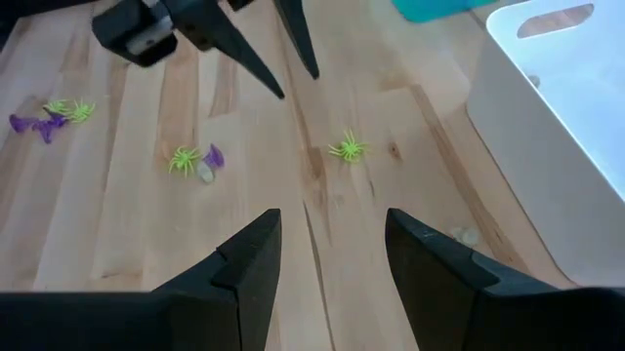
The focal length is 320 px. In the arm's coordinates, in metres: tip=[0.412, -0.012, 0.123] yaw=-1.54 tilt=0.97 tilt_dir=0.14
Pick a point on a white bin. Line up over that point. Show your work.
White bin: at (550, 126)
Spot straight below the gripper: (355, 305)
Offset right in the image ≈ 0.118 m
Offset up in the image ≈ 0.077 m
Image right, in the arm's axes = (cos(yaw), sin(yaw)) = (cos(-1.54), sin(-1.54)) = (0.031, -1.000)
Image up, in the arm's axes = (-sin(yaw), cos(yaw)) = (1.000, 0.031)
Move = offset right · image right + offset up · image up = 0.118 · (0.031, -1.000) + 0.077 · (1.000, 0.031) = (0.081, -0.116) m
New position = tip + move = (0.412, -0.012) + (0.081, -0.116) = (0.493, -0.128) m
Distance to move = √(0.081² + (-0.116)²) = 0.141 m
Lined up before the move (within 0.02 m)? 0.141 ≥ 0.02, so no
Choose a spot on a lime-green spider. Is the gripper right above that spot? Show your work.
Lime-green spider: at (186, 156)
Spot straight below the gripper: (355, 305)
Offset right in the image ≈ -0.144 m
Offset up in the image ≈ 0.130 m
Image right, in the arm's axes = (cos(yaw), sin(yaw)) = (cos(-1.54), sin(-1.54)) = (0.031, -1.000)
Image up, in the arm's axes = (-sin(yaw), cos(yaw)) = (1.000, 0.031)
Move = offset right · image right + offset up · image up = -0.144 · (0.031, -1.000) + 0.130 · (1.000, 0.031) = (0.126, 0.148) m
New position = tip + move = (0.412, -0.012) + (0.126, 0.148) = (0.538, 0.136) m
Distance to move = √(0.126² + 0.148²) = 0.194 m
Lined up (within 0.02 m)? 0.194 ≥ 0.02, so no
